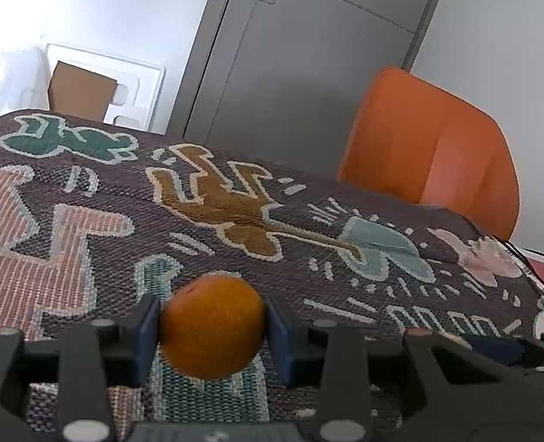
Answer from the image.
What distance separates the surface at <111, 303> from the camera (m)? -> Roughly 0.225 m.
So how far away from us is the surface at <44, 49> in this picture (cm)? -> It's roughly 134.0 cm from the lens.
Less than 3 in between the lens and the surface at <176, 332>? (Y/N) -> N
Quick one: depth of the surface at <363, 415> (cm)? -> Estimated at 6.7 cm.
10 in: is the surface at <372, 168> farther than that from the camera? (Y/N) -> Y
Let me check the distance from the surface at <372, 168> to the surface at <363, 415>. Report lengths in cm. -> 71.7 cm or so.
